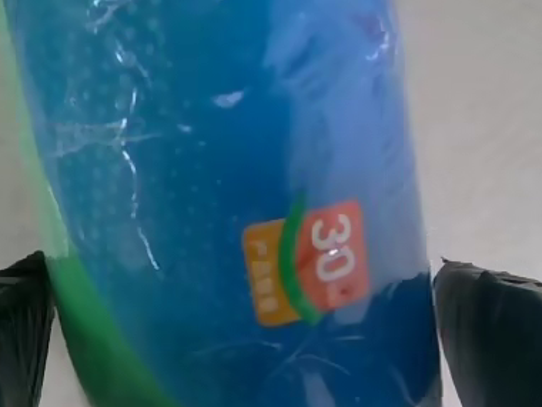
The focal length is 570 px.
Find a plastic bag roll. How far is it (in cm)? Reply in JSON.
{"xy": [206, 40], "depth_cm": 6.3}
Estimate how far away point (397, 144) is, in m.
0.075
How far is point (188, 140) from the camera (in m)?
0.065
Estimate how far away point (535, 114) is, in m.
0.123
